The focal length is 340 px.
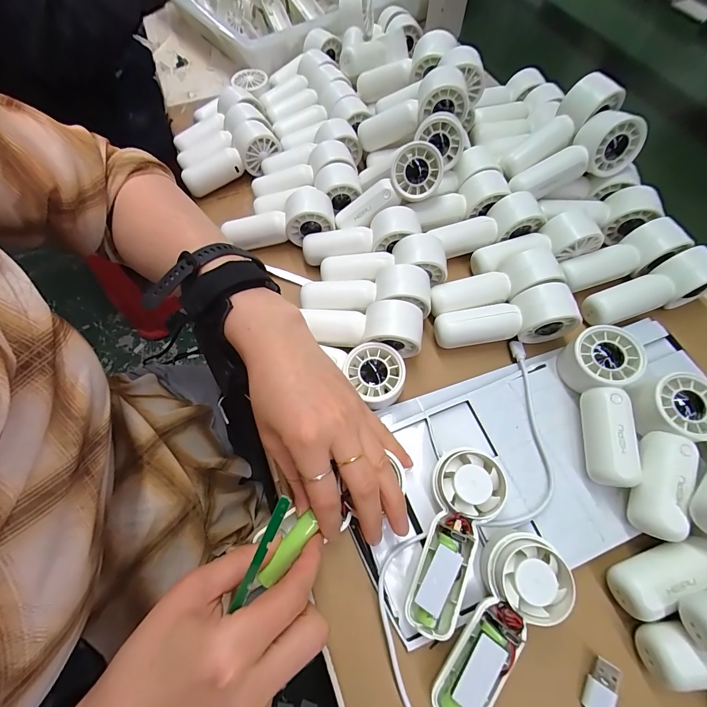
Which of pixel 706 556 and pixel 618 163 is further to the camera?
pixel 618 163

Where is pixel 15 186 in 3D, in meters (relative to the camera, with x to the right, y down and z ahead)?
(-0.207, -0.102, 0.209)

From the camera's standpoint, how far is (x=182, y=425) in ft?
1.161

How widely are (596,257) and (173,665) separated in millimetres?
405

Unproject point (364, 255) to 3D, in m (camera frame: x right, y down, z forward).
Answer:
(0.010, -0.089, 0.309)

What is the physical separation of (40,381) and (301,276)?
0.211 meters

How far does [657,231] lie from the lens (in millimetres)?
294

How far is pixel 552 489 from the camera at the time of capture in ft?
0.791

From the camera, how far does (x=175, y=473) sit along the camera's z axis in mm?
309

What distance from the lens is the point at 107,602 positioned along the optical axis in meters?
0.249

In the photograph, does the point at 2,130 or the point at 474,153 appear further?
the point at 474,153

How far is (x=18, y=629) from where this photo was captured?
15.0 cm

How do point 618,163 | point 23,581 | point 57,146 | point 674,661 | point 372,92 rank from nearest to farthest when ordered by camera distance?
point 23,581 < point 674,661 < point 57,146 < point 618,163 < point 372,92

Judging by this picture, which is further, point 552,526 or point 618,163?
point 618,163

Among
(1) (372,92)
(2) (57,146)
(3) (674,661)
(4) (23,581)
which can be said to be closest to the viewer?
(4) (23,581)

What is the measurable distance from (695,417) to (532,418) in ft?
0.326

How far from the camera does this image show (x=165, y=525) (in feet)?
0.936

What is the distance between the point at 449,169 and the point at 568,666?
15.71 inches

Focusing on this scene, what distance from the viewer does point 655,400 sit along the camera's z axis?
239mm

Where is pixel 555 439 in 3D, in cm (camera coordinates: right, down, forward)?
(15.1, 6.4, 25.5)

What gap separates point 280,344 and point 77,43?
0.710 m

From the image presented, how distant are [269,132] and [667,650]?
1.729ft

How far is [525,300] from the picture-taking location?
10.81 inches
